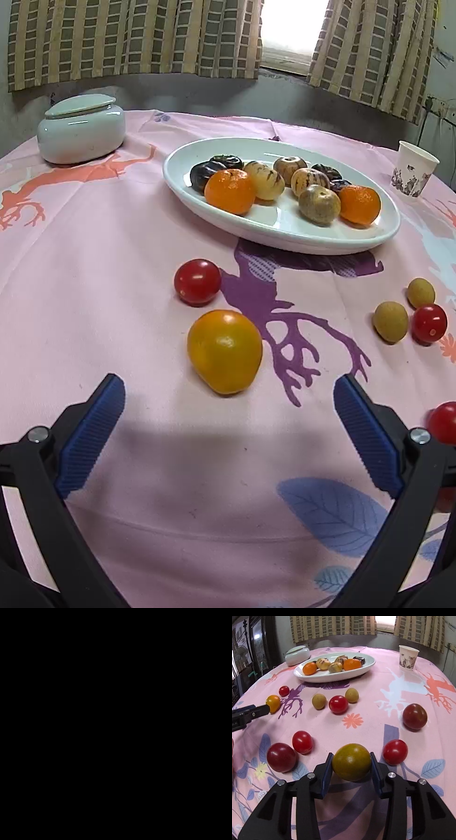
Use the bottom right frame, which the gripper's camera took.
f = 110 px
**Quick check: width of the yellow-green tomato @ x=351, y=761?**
~4 cm

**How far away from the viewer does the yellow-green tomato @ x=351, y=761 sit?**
~9 cm

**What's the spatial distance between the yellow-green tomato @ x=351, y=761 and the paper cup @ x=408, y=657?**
~35 cm

